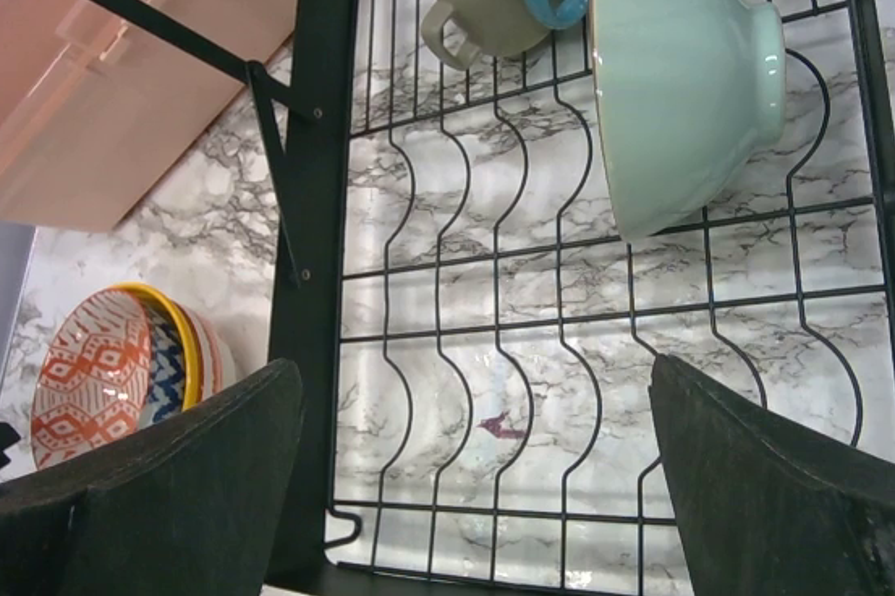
1. What is the forward (approach-axis) distance from the jaw tips to the dish rack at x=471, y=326?
1. 13cm 2. 7cm
1
